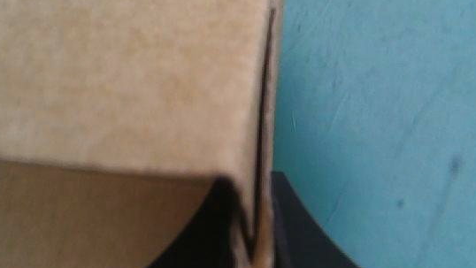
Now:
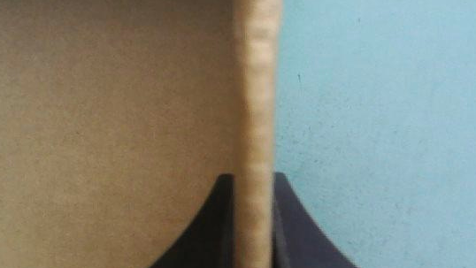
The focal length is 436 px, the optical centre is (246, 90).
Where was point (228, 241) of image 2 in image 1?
on the gripper
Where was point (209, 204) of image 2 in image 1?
on the gripper
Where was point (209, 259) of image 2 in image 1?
on the gripper
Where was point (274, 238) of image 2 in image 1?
on the gripper
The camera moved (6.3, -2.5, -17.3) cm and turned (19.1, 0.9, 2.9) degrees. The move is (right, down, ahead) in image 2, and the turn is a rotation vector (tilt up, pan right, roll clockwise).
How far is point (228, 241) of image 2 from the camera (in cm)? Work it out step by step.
Same point in image 1: it moves with the camera, so can't triangulate
Depth: about 8.4 cm
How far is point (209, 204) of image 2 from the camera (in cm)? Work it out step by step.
Same point in image 1: it moves with the camera, so can't triangulate
Depth: about 9.8 cm
